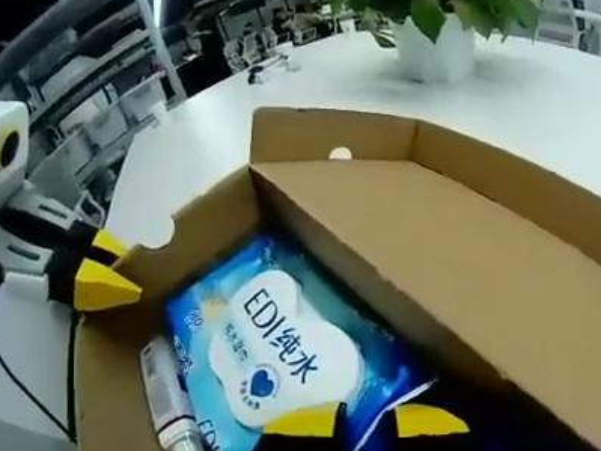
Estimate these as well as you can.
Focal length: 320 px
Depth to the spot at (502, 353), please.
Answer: 7 cm
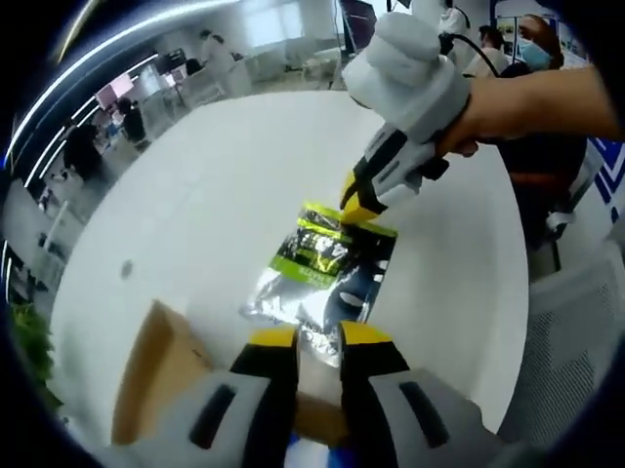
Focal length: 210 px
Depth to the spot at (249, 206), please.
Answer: 29 cm
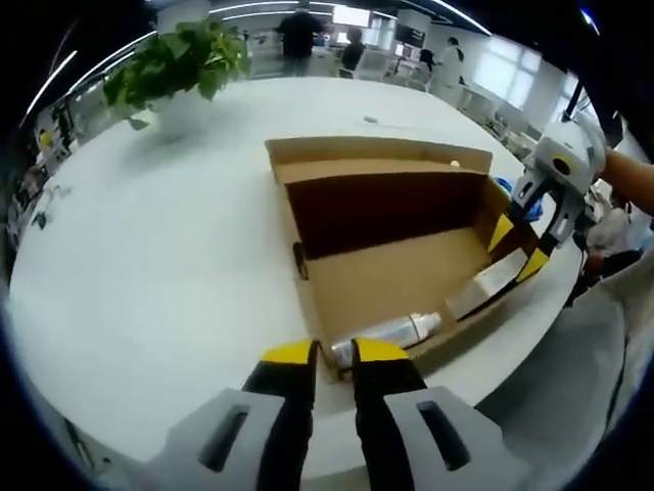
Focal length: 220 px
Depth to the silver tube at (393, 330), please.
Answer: 17 cm
